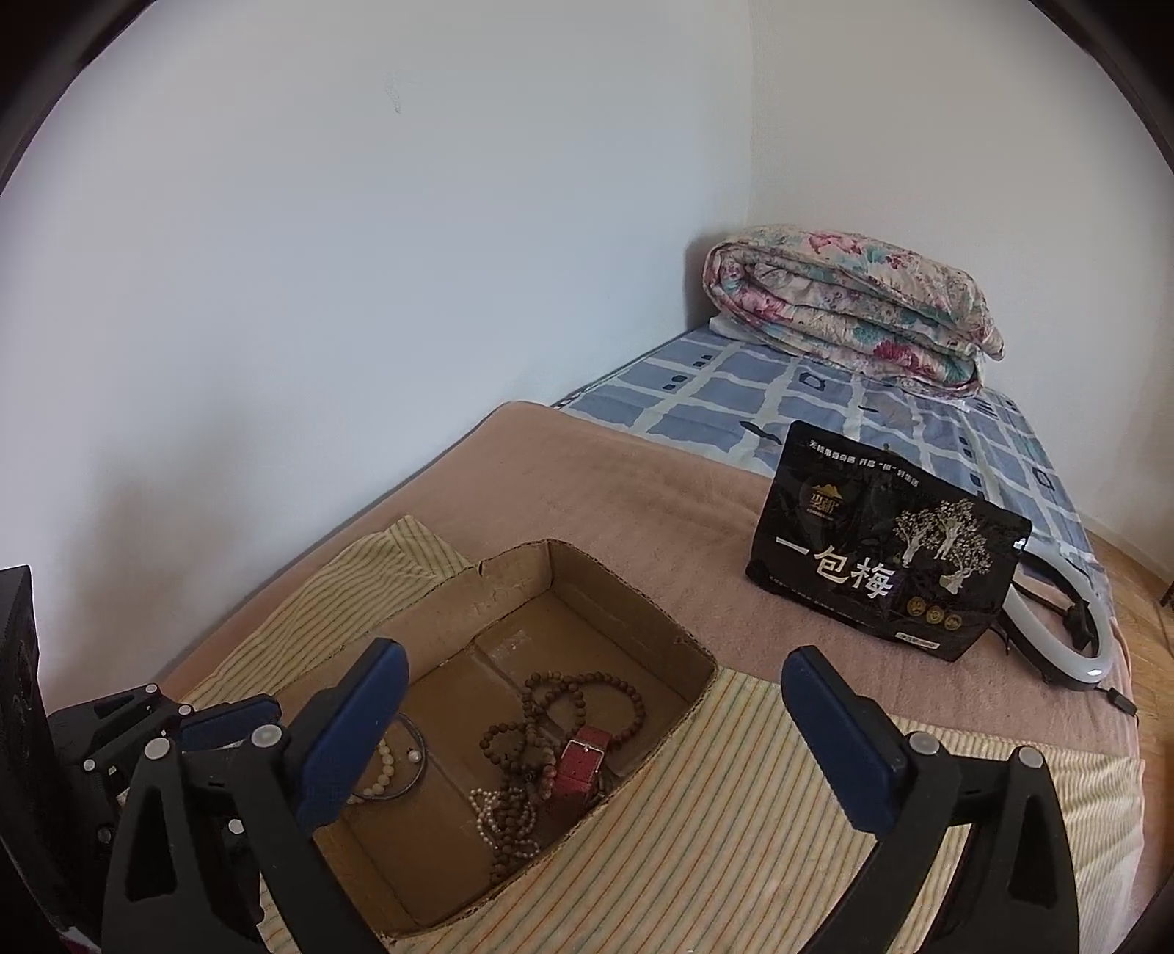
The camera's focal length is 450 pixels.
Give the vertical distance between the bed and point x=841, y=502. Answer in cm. 10.0 centimeters
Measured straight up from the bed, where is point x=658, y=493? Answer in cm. 0.0 centimeters
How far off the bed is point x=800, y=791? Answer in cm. 0.0 centimeters
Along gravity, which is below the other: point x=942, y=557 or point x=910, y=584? point x=910, y=584
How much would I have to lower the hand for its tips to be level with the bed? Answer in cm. 17.9 centimeters
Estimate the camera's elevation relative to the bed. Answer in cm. 28.7 centimeters
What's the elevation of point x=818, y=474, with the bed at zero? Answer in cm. 11.3 centimeters
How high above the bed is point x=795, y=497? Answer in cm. 9.1 centimeters
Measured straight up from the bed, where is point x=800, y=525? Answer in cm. 7.3 centimeters
